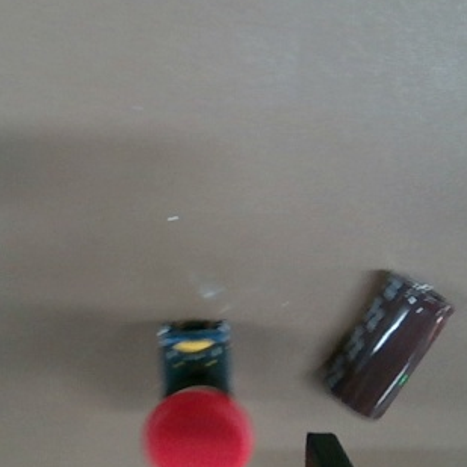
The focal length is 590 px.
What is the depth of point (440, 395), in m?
0.28
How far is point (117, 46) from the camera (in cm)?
24.5
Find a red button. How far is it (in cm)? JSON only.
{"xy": [198, 428], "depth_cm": 20.4}
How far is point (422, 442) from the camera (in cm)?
28.4
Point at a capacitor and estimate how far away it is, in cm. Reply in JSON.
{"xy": [386, 345], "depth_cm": 25.1}
